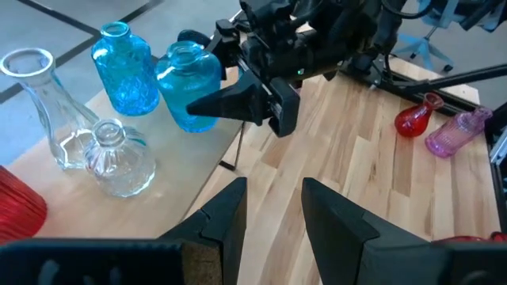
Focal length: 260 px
To pass between the red vase @ column 413, row 118 and the blue vase @ column 120, row 51 without going around either, which side of the red vase @ column 413, row 118 should the fingers skim past, left or right?
Answer: Left
If you scanned the image starting at its left edge, which would you reach last, the slim pink vase @ column 463, row 127 or the blue vase @ column 120, row 51?
Answer: The slim pink vase
With a depth crop keeping only points closer than some threshold, which of the slim pink vase @ column 463, row 127 or the blue vase @ column 120, row 51 could be kept while the other is removed?
Answer: The blue vase
In a per-half count of items, which half's total, right or left, does the slim pink vase @ column 463, row 127 not add to?
Answer: Left
